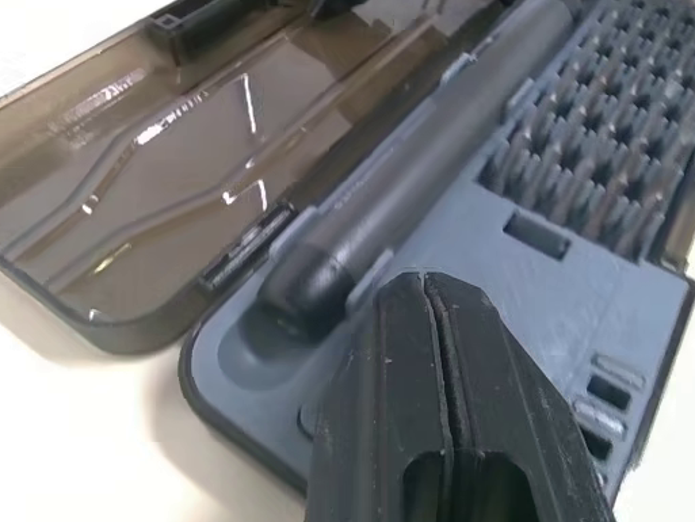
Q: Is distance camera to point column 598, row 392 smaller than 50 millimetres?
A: No
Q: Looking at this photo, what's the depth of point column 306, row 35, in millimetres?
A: Around 196 millimetres.
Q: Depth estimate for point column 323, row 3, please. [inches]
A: Somewhere near 7.7 inches.
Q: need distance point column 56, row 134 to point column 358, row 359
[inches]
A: The distance is about 5.3 inches.
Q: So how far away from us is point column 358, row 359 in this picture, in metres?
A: Depth: 0.071 metres.
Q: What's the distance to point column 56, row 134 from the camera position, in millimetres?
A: Somewhere near 160 millimetres.
